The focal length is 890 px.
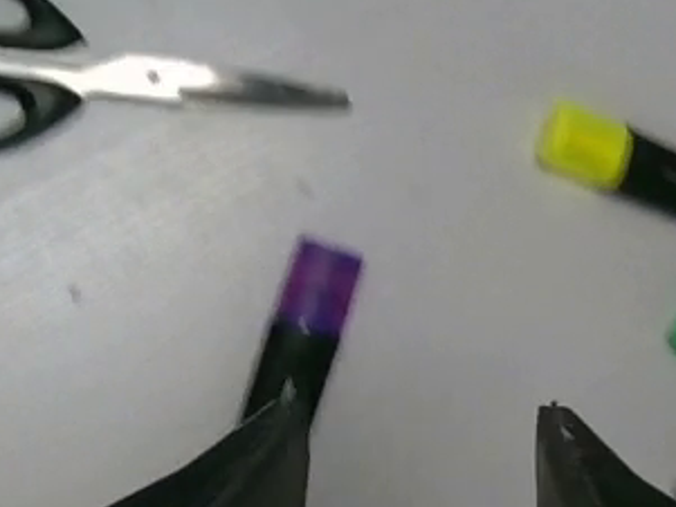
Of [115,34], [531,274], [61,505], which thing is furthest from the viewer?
[531,274]

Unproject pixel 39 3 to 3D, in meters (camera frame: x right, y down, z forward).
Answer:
(-0.102, -0.086, 0.328)

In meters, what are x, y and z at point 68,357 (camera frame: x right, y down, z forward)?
(-0.093, 0.037, 0.318)

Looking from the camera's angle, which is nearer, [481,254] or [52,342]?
[52,342]

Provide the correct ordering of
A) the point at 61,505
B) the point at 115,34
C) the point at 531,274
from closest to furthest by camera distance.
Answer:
1. the point at 61,505
2. the point at 115,34
3. the point at 531,274

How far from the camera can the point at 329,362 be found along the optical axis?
324 millimetres

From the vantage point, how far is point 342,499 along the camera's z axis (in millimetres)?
331

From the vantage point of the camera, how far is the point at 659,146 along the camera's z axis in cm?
35.8

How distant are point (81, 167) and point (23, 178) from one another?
0.02 meters

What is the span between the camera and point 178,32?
1.110 feet

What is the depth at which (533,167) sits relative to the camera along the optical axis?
1.186ft

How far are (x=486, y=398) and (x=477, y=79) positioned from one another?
0.424 feet

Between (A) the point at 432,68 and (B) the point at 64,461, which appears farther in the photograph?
(A) the point at 432,68

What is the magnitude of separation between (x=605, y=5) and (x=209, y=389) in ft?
0.75

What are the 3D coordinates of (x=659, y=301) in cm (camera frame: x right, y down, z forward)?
(13.8, 2.0, 36.7)

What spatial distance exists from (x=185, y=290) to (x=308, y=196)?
5.8 centimetres

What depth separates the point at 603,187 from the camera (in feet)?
1.20

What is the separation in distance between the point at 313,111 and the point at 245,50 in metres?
0.03

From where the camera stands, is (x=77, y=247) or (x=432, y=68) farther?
(x=432, y=68)

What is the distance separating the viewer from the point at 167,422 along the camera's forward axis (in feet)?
1.06

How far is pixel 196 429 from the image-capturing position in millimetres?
324

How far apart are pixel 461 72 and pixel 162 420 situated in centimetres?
17.8

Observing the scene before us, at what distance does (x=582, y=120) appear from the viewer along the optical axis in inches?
13.81
